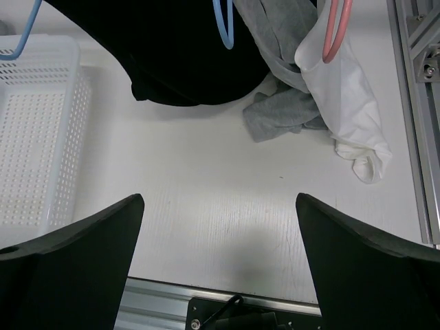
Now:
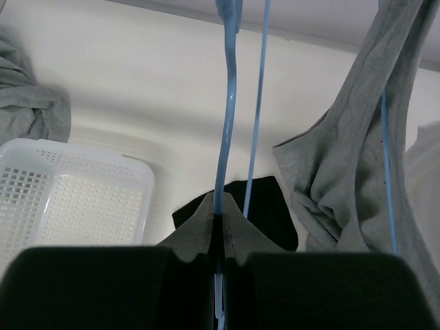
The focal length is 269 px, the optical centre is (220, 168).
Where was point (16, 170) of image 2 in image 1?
out of view
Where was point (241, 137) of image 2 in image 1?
hidden
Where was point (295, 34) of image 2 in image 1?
out of view
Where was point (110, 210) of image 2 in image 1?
[58, 113]
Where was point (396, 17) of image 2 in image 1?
out of view
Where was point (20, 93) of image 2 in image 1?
out of view
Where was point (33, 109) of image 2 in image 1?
out of view
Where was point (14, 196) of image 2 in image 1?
out of view
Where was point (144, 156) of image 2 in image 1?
[87, 62]
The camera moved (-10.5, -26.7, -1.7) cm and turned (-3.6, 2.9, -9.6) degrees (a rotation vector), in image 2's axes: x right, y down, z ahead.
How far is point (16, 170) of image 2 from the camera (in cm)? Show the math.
Same point in image 1: out of view, so can't triangulate
Depth ≈ 44.8 cm
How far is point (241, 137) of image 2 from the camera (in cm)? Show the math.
Same point in image 1: hidden, so can't triangulate
Depth ≈ 52.3 cm
